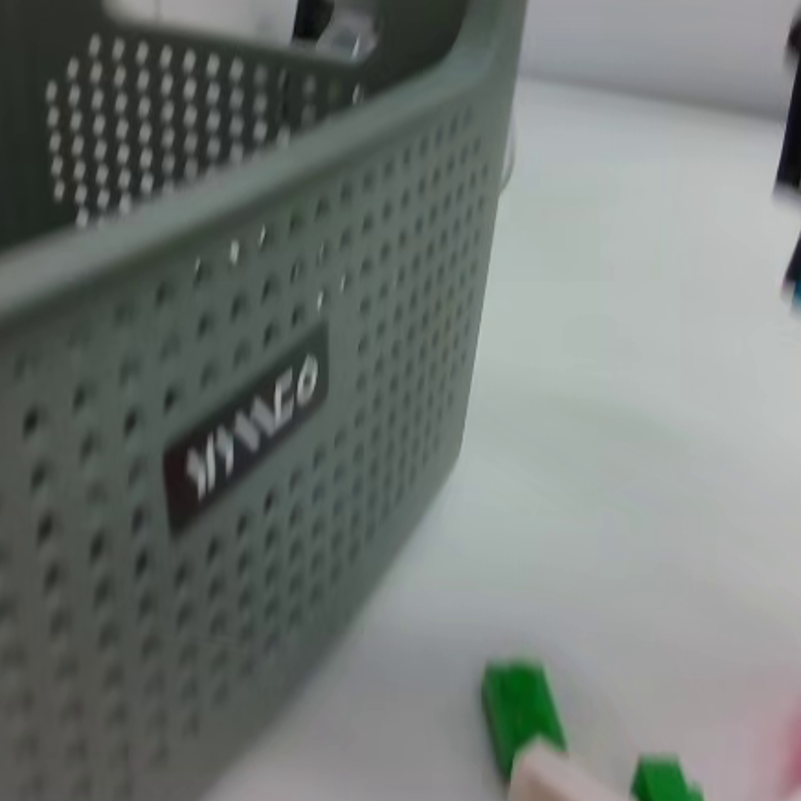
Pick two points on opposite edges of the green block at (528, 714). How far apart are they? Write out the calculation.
True size ≈ 1.7 cm
Endpoints: (487, 725), (553, 709)
Size in pixels = √((553 − 487)² + (725 − 709)²) = 68 px
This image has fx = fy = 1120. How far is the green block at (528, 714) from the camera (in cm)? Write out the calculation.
Depth = focal length × true size ÷ size in pixels = 1120 × 1.7 ÷ 68 = 28.0 cm
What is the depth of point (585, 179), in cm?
68.9
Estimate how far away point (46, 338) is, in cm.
15.8
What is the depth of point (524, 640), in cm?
32.1
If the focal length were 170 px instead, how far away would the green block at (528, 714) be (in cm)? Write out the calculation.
Depth = focal length × true size ÷ size in pixels = 170 × 1.7 ÷ 68 = 4.2 cm
